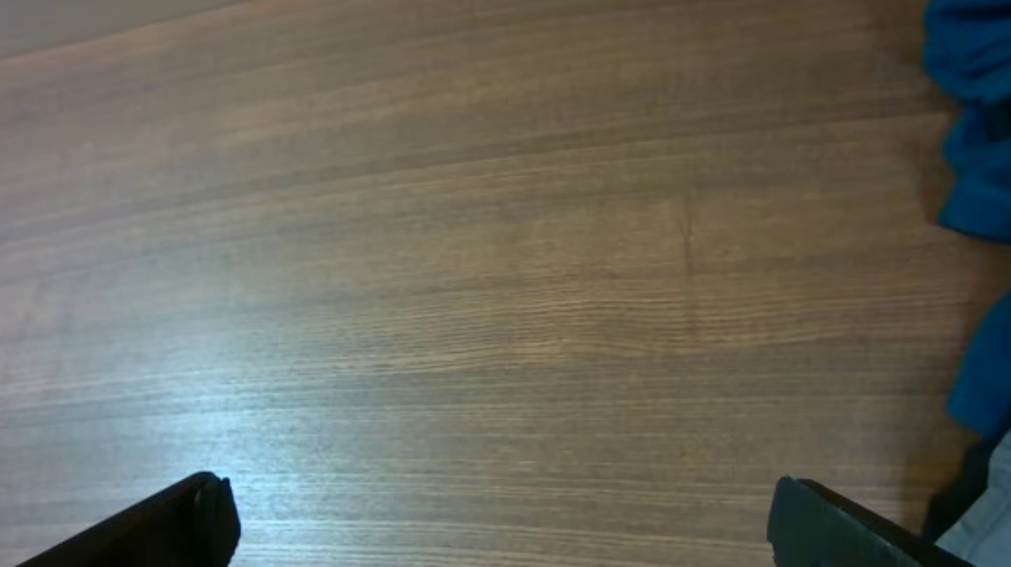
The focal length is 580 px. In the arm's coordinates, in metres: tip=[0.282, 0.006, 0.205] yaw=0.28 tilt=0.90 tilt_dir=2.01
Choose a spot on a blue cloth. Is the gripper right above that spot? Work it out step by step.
Blue cloth: pixel (1004, 13)
Going straight down, the gripper lands at: (587, 551)
Gap right in the picture ≈ 0.247 m
Gap up in the picture ≈ 0.270 m
Picture right, in the arm's axes = (cos(yaw), sin(yaw)) = (cos(0.28), sin(0.28)) = (0.961, 0.276)
Picture up, in the arm's axes = (-sin(yaw), cos(yaw)) = (-0.276, 0.961)
Move = gap right * picture right + gap up * picture up = 0.247 * (0.961, 0.276) + 0.270 * (-0.276, 0.961) = (0.163, 0.328) m
Target = tip + move = (0.282, 0.006) + (0.163, 0.328) = (0.445, 0.334) m
Length of the move = sqrt(0.163^2 + 0.328^2) = 0.366 m
Lined up (within 0.02 m)? 0.366 >= 0.02, so no
